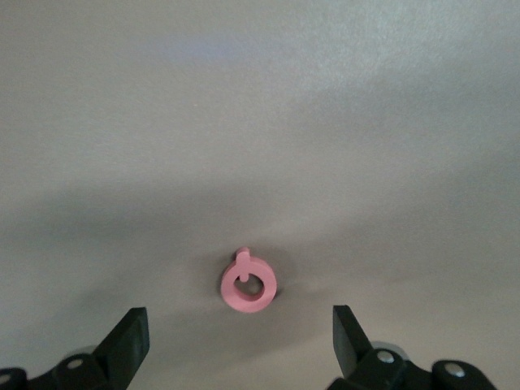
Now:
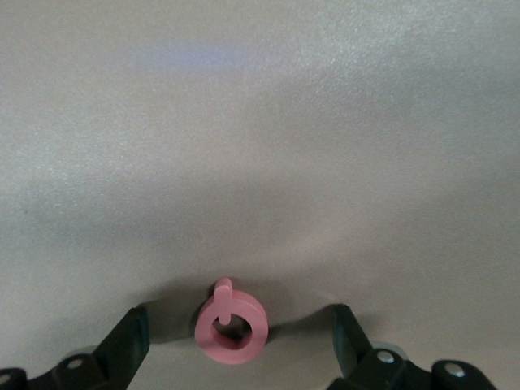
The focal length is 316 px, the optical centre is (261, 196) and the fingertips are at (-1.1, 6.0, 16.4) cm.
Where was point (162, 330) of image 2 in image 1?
[194, 287]
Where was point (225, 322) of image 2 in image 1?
[244, 280]
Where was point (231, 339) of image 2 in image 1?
[249, 292]
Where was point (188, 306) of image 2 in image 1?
[215, 268]
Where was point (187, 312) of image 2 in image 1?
[214, 273]
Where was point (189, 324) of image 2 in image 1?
[216, 282]
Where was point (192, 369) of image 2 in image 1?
[217, 318]
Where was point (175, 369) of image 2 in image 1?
[203, 318]
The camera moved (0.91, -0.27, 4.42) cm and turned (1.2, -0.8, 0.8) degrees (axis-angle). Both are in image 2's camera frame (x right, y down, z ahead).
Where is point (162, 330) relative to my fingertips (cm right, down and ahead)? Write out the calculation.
In image 1: (194, 287)
Lens distortion: small
Without the rotation = (194, 287) rotated by (-1.2, 0.8, -0.8) degrees = (200, 295)
Shift in x = 200 − 162 = 38 px
Pixels from centre = 200 − 261 = -61 px
Depth = (focal length × move right − pixels from centre × move ahead) / shift = (316 × 0.91 − (-61) × 4.42) / 38 = (287.56 − (-269.62)) / 38 = 557.18 / 38 = 14.7 cm
Right of the camera = (x − centre x) × depth / focal length = (162 − 261) × 14.7 / 316 = -4.6 cm
Down from the camera = (y − centre y) × depth / focal length = (330 − 196) × 14.7 / 316 = 6.2 cm
From the fingertips = (right, down, depth) − fingertips = (-4.6, 6.2, 14.7) − (-1.1, 6.0, 16.4) = (-3.5, 0.2, -1.7) cm
Between the fingers? maybe
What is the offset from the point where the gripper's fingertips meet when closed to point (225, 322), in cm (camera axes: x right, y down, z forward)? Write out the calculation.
In image 1: (244, 280)
Lens distortion: small
Without the rotation = (244, 280) rotated by (-1.2, 0.8, -0.8) degrees = (250, 287)
Shift in y = 287 − 322 = -35 px
Pixels from centre = 287 − 196 = 91 px
Depth = (focal length × move down − pixels from centre × move ahead) / shift = (316 × (-0.27) − 91 × 4.42) / (-35) = (-85.32 − 402.22) / (-35) = -487.54 / (-35) = 13.9 cm
Right of the camera = (x − centre x) × depth / focal length = (225 − 261) × 13.9 / 316 = -1.6 cm
Down from the camera = (y − centre y) × depth / focal length = (322 − 196) × 13.9 / 316 = 5.5 cm
From the fingertips = (right, down, depth) − fingertips = (-1.6, 5.5, 13.9) − (-1.1, 6.0, 16.4) = (-0.5, -0.5, -2.5) cm
Between the fingers? yes
